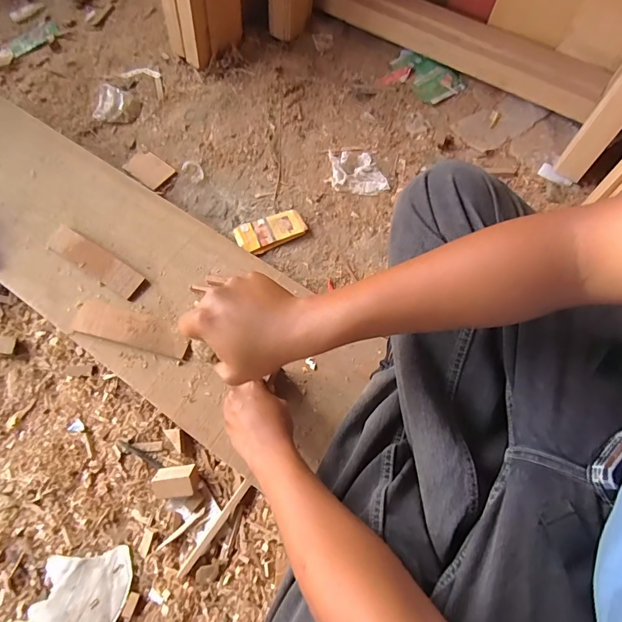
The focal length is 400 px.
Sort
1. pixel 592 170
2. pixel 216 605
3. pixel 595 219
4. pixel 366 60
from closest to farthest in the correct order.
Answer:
pixel 595 219 < pixel 216 605 < pixel 592 170 < pixel 366 60

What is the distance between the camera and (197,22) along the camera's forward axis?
0.794 metres

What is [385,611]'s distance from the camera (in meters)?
0.254

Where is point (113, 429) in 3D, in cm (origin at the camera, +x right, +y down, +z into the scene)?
(-30.0, 18.0, 61.1)

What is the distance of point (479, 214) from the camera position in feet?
1.348

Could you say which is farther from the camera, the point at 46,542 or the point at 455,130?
the point at 455,130

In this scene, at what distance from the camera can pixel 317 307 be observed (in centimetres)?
34.6

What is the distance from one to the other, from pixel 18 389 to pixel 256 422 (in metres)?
0.456

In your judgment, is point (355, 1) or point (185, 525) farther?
point (355, 1)

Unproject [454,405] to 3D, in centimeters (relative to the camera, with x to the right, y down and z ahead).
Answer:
(14.8, 9.7, 41.3)

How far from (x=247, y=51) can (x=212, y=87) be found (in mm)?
118

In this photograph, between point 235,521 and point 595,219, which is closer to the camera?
point 595,219

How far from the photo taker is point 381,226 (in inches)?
28.91

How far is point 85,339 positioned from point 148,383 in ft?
0.404

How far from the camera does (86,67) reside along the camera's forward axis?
0.896 metres

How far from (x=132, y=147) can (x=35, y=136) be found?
0.170 m

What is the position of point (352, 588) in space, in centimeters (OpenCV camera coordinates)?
(2.8, 18.8, 27.1)

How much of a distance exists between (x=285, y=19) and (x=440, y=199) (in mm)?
700

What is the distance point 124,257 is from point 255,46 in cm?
57.2

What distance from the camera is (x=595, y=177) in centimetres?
73.7

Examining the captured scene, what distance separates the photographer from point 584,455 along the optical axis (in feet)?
1.175

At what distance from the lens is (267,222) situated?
72.5 cm

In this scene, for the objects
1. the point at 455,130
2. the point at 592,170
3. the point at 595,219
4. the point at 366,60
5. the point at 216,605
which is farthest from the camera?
the point at 366,60
